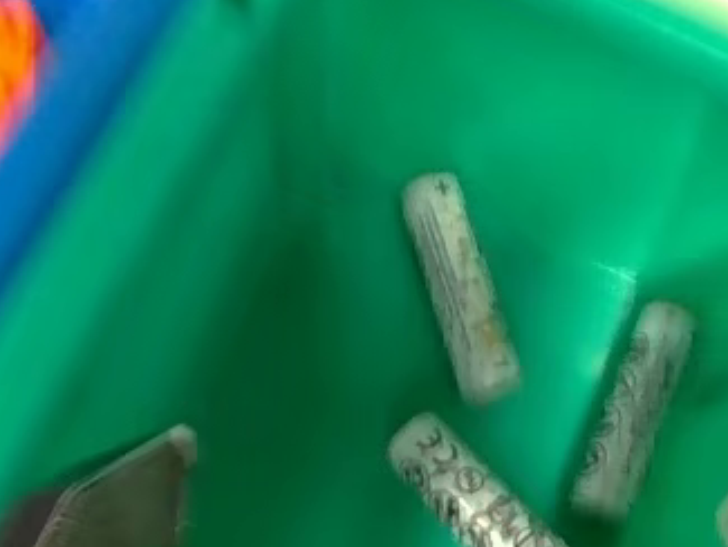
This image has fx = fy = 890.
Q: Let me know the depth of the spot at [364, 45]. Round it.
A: 17 centimetres
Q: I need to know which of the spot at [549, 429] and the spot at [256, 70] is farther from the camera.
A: The spot at [549, 429]
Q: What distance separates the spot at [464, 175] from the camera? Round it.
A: 20 centimetres
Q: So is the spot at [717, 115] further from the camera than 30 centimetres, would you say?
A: Nope
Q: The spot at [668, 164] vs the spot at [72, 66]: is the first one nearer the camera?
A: Nope
